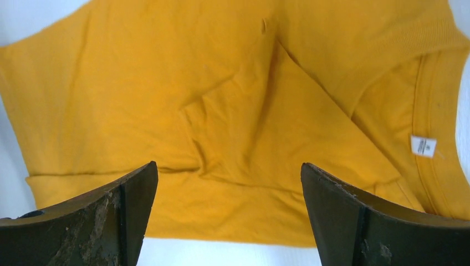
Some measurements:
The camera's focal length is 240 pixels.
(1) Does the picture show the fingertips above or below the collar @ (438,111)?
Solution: In the picture, the fingertips are below the collar @ (438,111).
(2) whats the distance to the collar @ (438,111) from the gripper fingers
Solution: 170 mm, roughly.
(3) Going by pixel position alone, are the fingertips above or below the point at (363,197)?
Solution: The fingertips appear above the point at (363,197) in the picture.
